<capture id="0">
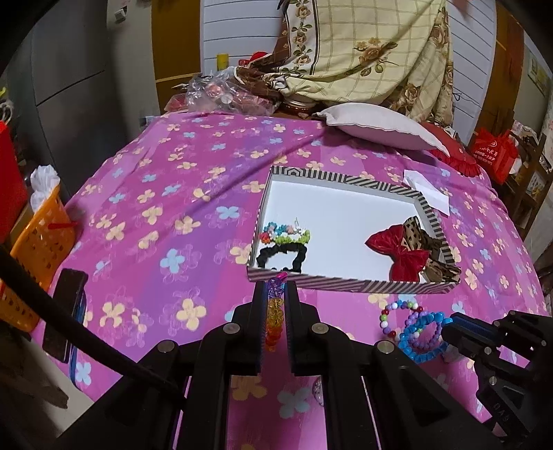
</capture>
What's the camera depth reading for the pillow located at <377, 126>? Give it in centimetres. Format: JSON {"result_cm": 48.2}
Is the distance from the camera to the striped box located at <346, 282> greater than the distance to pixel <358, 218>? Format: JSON {"result": false}
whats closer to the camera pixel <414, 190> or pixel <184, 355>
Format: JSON {"result": "pixel <184, 355>"}
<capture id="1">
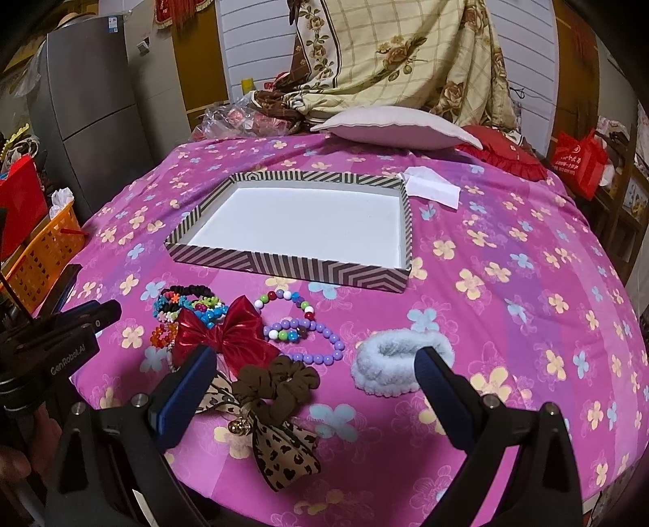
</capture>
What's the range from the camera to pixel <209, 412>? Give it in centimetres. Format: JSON {"result_cm": 18.9}
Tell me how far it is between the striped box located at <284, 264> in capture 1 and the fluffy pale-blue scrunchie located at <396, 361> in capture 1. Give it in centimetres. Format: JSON {"result_cm": 16.3}
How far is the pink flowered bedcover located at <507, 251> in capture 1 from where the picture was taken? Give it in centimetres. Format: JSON {"result_cm": 30.3}
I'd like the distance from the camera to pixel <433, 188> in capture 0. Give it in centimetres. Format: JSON {"result_cm": 43.7}
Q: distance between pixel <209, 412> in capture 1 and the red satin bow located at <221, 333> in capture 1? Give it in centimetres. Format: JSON {"result_cm": 7.9}
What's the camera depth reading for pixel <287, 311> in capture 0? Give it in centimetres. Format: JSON {"result_cm": 9.5}
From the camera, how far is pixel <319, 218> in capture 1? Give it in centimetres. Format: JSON {"result_cm": 37.8}
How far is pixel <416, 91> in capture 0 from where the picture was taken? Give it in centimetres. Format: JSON {"result_cm": 69.3}
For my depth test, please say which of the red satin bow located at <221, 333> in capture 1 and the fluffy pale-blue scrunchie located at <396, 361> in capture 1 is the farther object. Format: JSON {"result": "red satin bow"}
